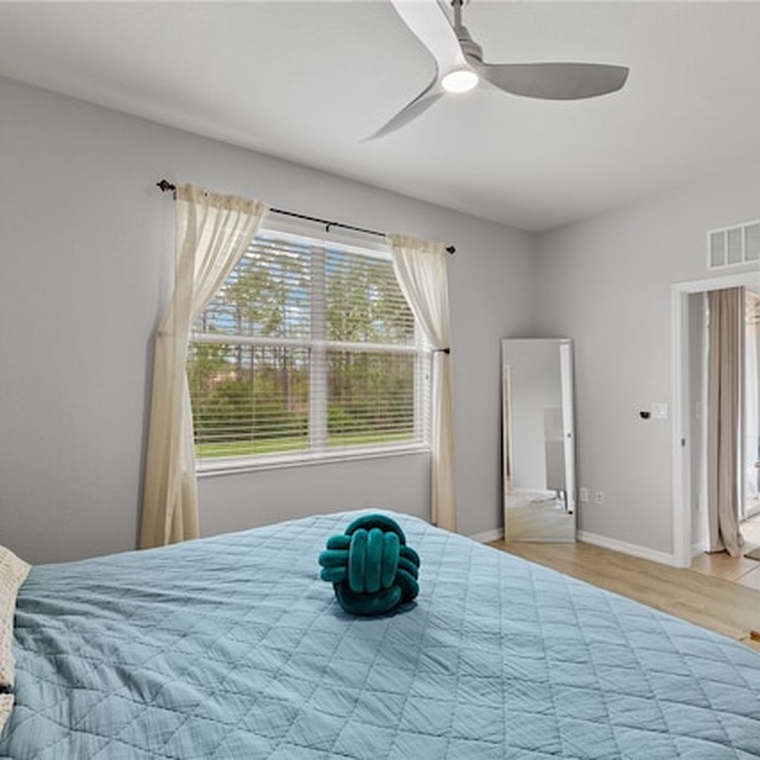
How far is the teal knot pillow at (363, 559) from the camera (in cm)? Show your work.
Opposite edges: (369, 513), (369, 617)
Real size: about 29.0 cm
Apparent size = 617 - 513 = 104 px
Focal length: about 510 px
Depth = focal length * real size / apparent size = 510 * 29.0 / 104 = 142.2 cm
